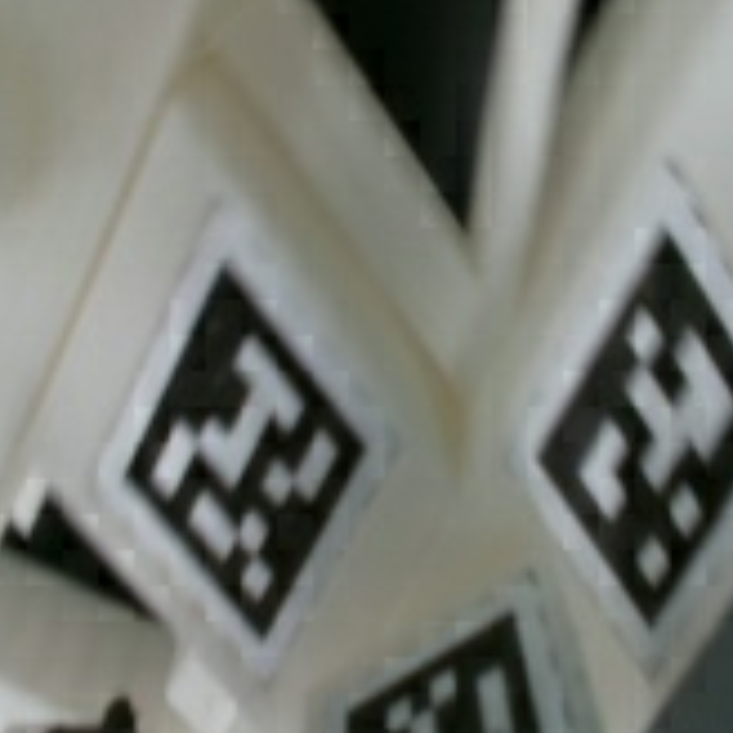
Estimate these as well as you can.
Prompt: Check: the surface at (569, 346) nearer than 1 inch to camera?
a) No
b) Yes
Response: a)

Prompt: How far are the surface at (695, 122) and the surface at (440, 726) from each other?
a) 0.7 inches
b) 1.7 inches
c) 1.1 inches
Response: b)

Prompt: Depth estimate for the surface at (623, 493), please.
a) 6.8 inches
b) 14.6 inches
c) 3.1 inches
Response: c)

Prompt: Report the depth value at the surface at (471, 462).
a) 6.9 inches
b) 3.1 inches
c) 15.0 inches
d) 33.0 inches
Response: b)

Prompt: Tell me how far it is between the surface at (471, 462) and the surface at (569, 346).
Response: 0.5 inches.

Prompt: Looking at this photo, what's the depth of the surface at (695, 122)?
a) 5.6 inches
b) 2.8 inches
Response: b)

